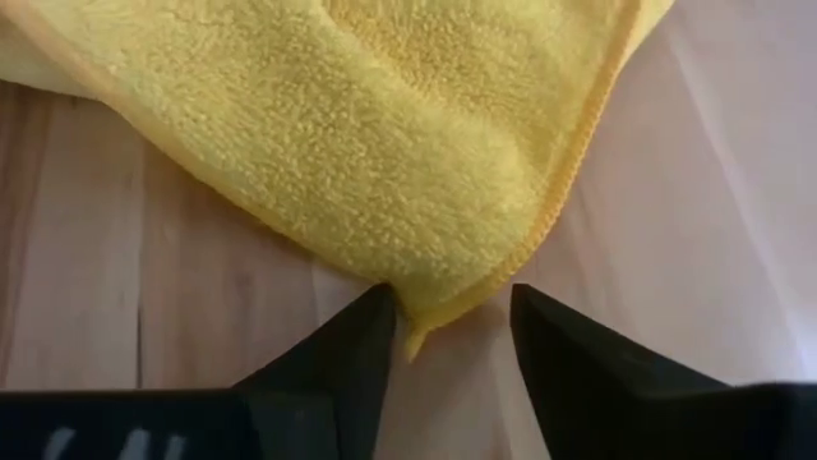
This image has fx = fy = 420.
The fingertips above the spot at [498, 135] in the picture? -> No
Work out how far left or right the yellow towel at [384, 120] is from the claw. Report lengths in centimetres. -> Left by 1.9 centimetres
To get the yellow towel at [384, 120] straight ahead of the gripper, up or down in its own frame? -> Up
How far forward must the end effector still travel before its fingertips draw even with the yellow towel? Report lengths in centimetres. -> Roughly 1.9 centimetres
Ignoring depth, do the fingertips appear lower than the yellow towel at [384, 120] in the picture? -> Yes
